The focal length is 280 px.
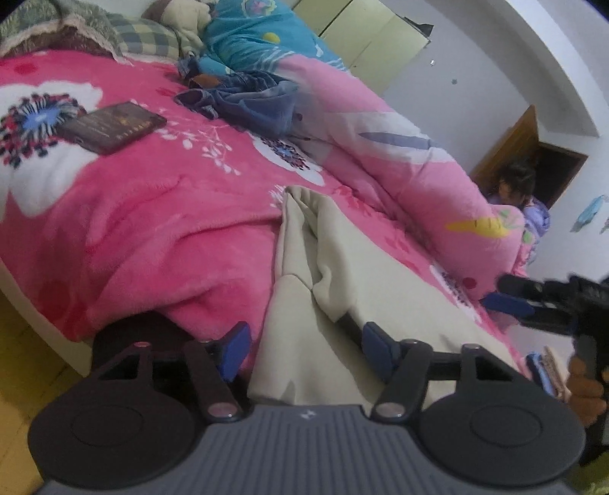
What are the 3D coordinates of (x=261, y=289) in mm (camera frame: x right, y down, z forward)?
(-31, 19, 193)

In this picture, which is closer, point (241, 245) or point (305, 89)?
point (241, 245)

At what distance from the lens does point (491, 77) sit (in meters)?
1.898

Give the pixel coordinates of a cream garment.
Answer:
(342,274)

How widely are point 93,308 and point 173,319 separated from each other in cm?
6.5

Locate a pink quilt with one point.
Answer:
(400, 152)

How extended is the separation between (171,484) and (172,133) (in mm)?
375

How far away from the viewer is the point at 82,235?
154mm

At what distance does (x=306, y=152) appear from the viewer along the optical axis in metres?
0.708

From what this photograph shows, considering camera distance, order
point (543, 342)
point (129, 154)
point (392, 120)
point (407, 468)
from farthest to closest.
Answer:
1. point (543, 342)
2. point (392, 120)
3. point (129, 154)
4. point (407, 468)

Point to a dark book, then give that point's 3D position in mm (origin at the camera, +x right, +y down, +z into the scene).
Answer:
(112,127), at (-208, -144, 227)

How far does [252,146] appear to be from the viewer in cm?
49.5

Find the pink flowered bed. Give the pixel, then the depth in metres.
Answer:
(133,213), 0.173 metres

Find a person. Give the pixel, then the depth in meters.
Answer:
(522, 190), 0.999 meters

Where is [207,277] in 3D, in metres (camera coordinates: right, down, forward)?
(-0.061, 0.009, 0.168)

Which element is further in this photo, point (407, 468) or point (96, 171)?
point (96, 171)

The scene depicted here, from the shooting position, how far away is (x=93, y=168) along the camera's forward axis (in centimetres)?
17.6

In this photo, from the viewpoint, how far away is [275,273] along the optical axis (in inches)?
8.61

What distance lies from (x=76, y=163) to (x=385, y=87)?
241.7cm

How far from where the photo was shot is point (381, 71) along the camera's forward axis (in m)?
1.892

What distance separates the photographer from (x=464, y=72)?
6.422ft

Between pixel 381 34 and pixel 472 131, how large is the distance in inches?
49.87
